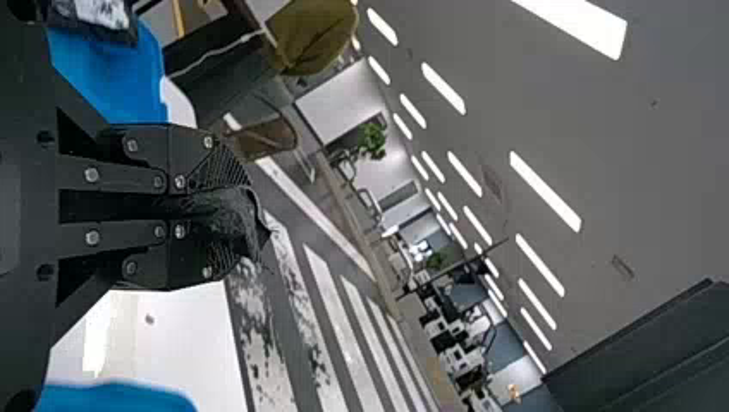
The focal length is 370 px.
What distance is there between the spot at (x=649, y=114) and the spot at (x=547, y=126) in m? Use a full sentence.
The spot at (x=649, y=114) and the spot at (x=547, y=126) sit about 1.25 m from each other.
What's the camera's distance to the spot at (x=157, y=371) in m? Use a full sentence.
The spot at (x=157, y=371) is at a depth of 0.36 m.
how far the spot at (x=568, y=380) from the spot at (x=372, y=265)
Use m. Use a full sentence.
The spot at (x=372, y=265) lies at a distance from the spot at (x=568, y=380) of about 6.07 m.
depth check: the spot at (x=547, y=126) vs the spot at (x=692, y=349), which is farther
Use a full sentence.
Of the two, the spot at (x=547, y=126) and the spot at (x=692, y=349), the farther is the spot at (x=547, y=126).
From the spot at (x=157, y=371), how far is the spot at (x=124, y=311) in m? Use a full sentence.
In the real scene, the spot at (x=157, y=371) and the spot at (x=124, y=311) are separated by 0.07 m, point to point.
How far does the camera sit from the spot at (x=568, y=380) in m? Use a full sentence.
The depth of the spot at (x=568, y=380) is 1.29 m.
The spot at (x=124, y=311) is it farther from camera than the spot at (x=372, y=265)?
No.
